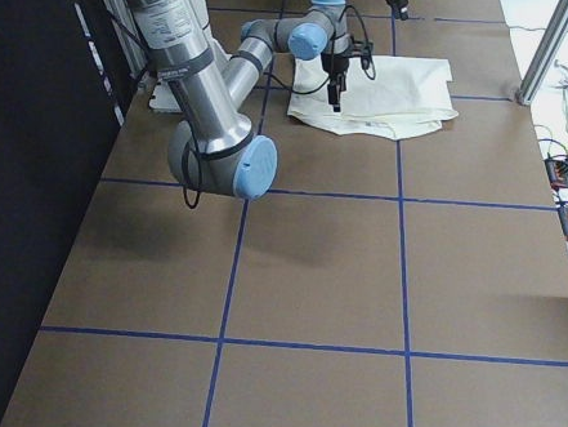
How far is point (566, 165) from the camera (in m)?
1.36
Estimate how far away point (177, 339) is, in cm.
102.1
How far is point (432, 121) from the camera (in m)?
1.38
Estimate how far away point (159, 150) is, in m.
1.33
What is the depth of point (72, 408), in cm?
94.0
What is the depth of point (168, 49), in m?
0.70
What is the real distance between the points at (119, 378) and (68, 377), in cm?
10.6
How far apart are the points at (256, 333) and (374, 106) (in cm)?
76.1
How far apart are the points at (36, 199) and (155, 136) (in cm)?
38.7
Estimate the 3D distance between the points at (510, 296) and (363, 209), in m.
0.40
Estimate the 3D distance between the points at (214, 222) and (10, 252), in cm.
43.5
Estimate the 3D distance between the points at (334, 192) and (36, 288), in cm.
74.1
